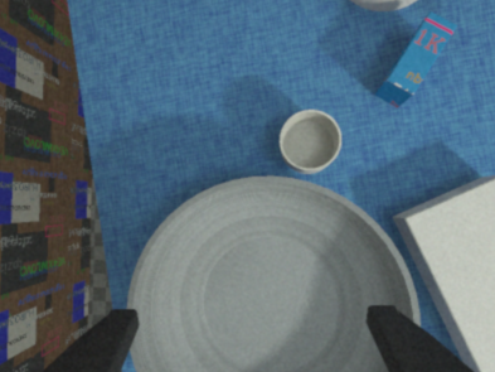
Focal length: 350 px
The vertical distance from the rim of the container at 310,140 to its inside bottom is 2.5 centimeters.
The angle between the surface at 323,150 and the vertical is 90 degrees.
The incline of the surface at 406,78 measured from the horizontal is 0 degrees.
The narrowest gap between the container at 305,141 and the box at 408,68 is 4.1 centimeters.
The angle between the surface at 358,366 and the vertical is 52 degrees.
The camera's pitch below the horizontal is 83 degrees.
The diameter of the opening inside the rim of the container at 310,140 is 3.7 centimeters.
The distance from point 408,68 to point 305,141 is 8.0 centimeters.
